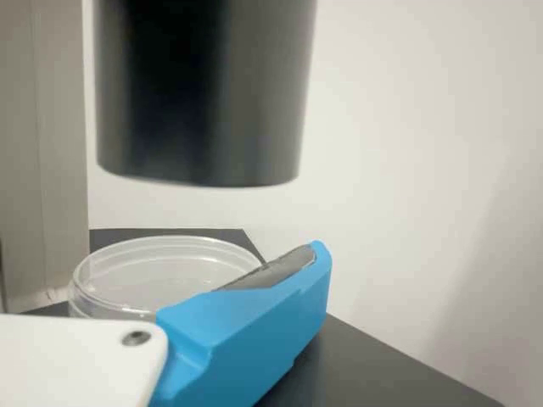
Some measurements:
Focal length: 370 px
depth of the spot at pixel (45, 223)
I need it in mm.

173 mm

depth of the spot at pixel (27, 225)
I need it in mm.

166 mm

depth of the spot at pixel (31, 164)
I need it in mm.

162 mm

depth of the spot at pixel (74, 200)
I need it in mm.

182 mm

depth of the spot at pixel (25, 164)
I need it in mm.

160 mm

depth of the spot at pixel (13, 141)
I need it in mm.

155 mm

